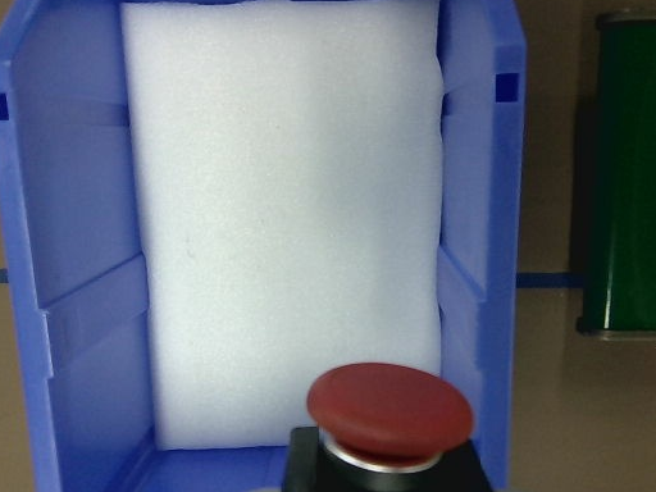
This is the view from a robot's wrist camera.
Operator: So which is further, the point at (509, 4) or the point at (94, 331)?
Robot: The point at (94, 331)
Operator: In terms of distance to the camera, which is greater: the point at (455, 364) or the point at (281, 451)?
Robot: The point at (281, 451)
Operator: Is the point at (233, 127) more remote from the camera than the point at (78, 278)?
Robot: Yes
